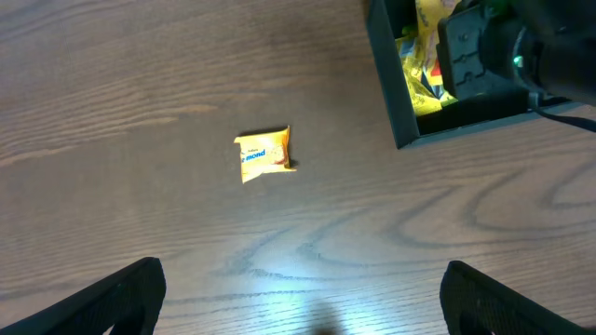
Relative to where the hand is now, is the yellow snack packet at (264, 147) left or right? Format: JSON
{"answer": "left"}
